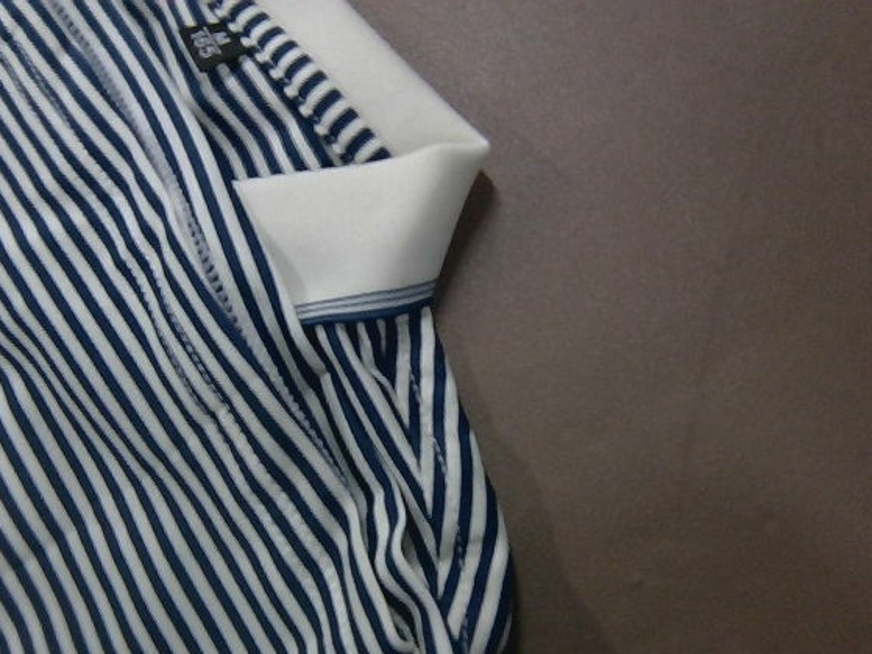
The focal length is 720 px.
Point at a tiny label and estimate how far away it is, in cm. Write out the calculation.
Pixel: (211, 46)
Edge pixels: (189, 52), (230, 34)
Apparent size = √((230 - 189)² + (52 - 34)²) = 45 px
Physical size ≈ 1.2 cm
Distance = focal length · physical size / apparent size = 720 · 1.2 / 45 = 19.2 cm
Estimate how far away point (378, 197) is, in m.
0.18
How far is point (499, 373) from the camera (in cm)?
17.2
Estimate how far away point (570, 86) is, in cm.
18.2
